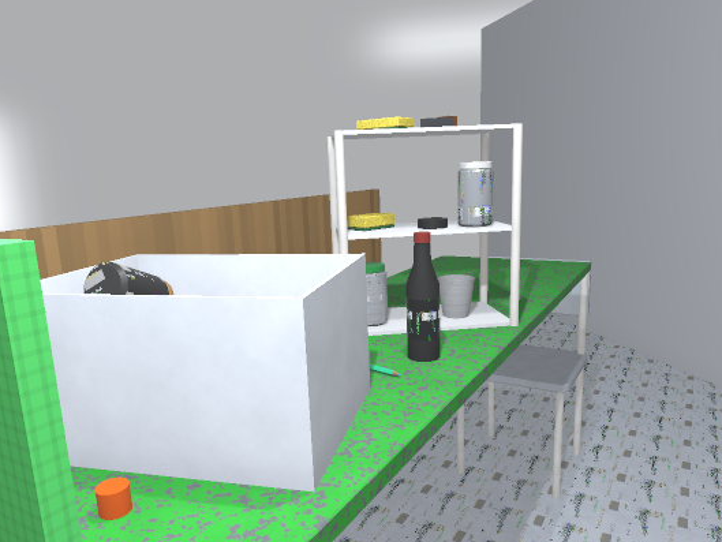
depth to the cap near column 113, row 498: 574 mm
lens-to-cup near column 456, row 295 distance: 1258 mm
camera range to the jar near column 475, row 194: 1195 mm
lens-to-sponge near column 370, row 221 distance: 1228 mm
